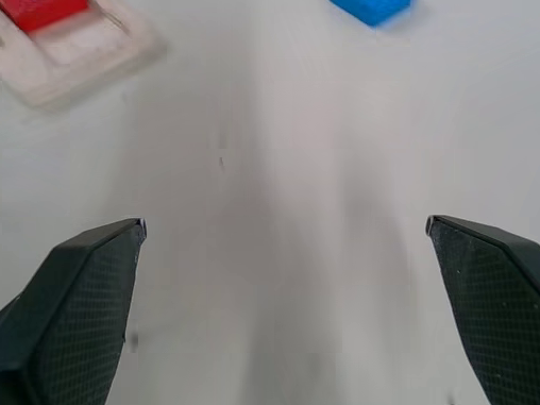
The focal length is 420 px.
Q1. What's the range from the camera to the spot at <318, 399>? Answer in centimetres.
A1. 12.4 cm

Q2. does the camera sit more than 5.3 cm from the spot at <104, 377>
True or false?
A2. true

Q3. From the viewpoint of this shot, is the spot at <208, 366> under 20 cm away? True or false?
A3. true

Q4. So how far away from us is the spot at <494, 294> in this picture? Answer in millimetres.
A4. 74 mm

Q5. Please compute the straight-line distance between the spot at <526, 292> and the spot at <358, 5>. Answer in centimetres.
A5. 18.3 cm

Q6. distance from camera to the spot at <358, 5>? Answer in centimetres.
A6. 20.9 cm

